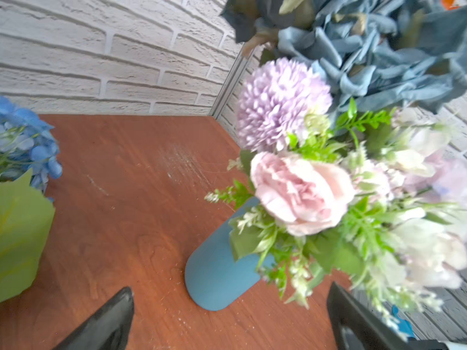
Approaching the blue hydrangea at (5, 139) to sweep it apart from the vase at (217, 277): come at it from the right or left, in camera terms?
Right.
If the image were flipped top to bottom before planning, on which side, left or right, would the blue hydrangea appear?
Left.
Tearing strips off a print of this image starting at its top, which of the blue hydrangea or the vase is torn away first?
The blue hydrangea.
